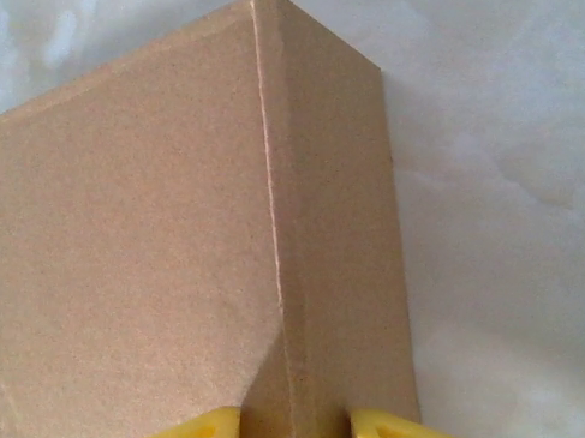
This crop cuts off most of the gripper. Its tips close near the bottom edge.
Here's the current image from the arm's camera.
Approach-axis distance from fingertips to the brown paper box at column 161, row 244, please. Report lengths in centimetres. 2.1 cm
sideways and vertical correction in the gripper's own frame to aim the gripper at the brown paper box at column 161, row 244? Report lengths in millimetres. 28 mm left / 31 mm up
